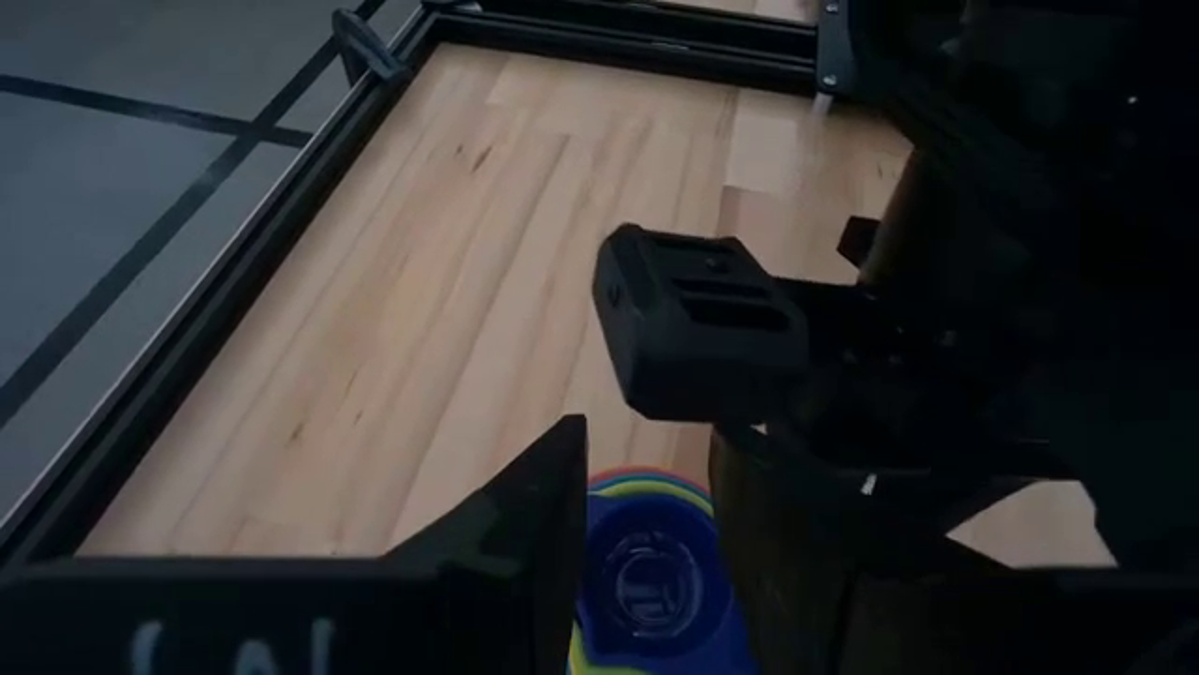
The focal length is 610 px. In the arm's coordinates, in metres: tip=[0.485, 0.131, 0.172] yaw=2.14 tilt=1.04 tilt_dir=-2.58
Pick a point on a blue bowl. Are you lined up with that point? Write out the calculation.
Blue bowl: pixel (647, 591)
Spot straight below the gripper: (634, 619)
Gap right in the image ≈ 0.005 m
Gap up in the image ≈ 0.010 m
Image right, in the arm's axes = (cos(yaw), sin(yaw)) = (cos(2.14), sin(2.14)) = (-0.539, 0.842)
Image up, in the arm's axes = (-sin(yaw), cos(yaw)) = (-0.842, -0.539)
Move = gap right × image right + gap up × image up = 0.005 × (-0.539, 0.842) + 0.010 × (-0.842, -0.539) = (-0.011, -0.001) m
Goal = tip + move = (0.485, 0.131) + (-0.011, -0.001) = (0.474, 0.130) m
Distance to move = √((-0.011)² + (-0.001)²) = 0.011 m
Lined up (within 0.02 m)? 0.011 < 0.02, so yes
